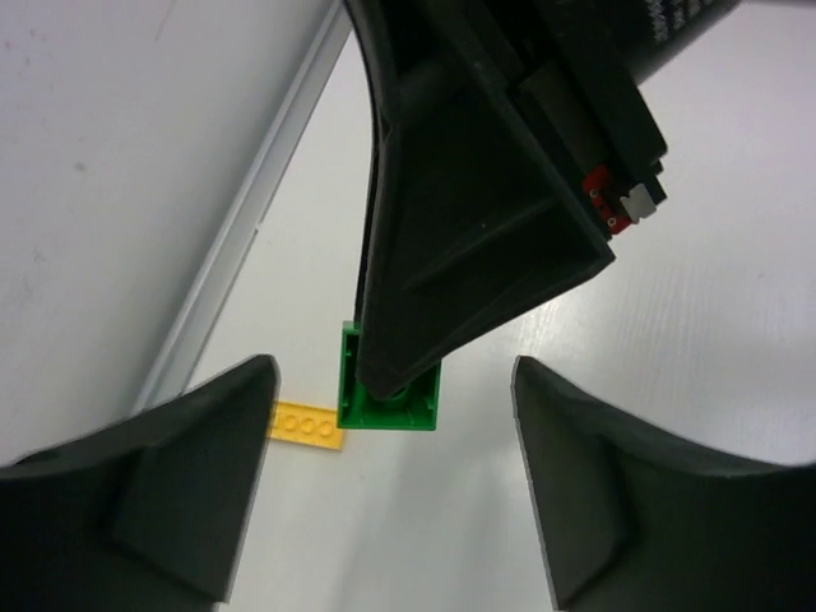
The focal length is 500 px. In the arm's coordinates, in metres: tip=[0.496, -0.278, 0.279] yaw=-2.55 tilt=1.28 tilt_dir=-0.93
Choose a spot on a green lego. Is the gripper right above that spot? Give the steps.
Green lego: pixel (409, 408)
Going straight down, the gripper lands at: (391, 367)
Offset right in the picture: about 0.000 m
Offset up in the picture: about -0.006 m
Picture right, in the arm's axes = (cos(yaw), sin(yaw)) = (cos(-2.55), sin(-2.55)) = (-0.830, -0.558)
Picture up, in the arm's axes = (-sin(yaw), cos(yaw)) = (0.558, -0.830)
Move = offset right * picture right + offset up * picture up = 0.000 * (-0.830, -0.558) + (-0.006) * (0.558, -0.830) = (-0.003, 0.005) m
Target = tip + move = (0.496, -0.278) + (-0.003, 0.005) = (0.493, -0.273) m
Distance to move = sqrt((-0.003)^2 + 0.005^2) = 0.006 m
Lined up (within 0.02 m)? 0.006 < 0.02, so yes
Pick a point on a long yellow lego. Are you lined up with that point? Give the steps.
Long yellow lego: pixel (298, 423)
Going straight down, the gripper lands at: (391, 367)
Offset right in the picture: about -0.136 m
Offset up in the picture: about 0.032 m (measured parallel to the ground, though from here the point appears below the landing spot)
Picture right, in the arm's axes = (cos(yaw), sin(yaw)) = (cos(-2.55), sin(-2.55)) = (-0.830, -0.558)
Picture up, in the arm's axes = (-sin(yaw), cos(yaw)) = (0.558, -0.830)
Move = offset right * picture right + offset up * picture up = -0.136 * (-0.830, -0.558) + 0.032 * (0.558, -0.830) = (0.131, 0.049) m
Target = tip + move = (0.496, -0.278) + (0.131, 0.049) = (0.627, -0.229) m
Distance to move = sqrt(0.131^2 + 0.049^2) = 0.140 m
Lined up (within 0.02 m)? 0.140 >= 0.02, so no
